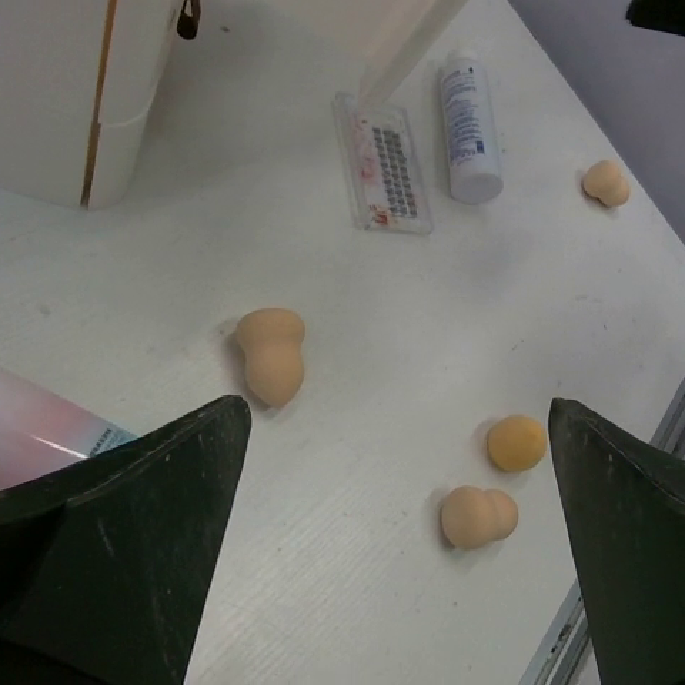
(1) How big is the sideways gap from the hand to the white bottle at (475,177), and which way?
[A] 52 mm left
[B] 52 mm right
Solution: [B]
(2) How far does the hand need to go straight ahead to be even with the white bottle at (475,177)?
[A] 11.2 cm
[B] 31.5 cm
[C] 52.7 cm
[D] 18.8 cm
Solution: [B]
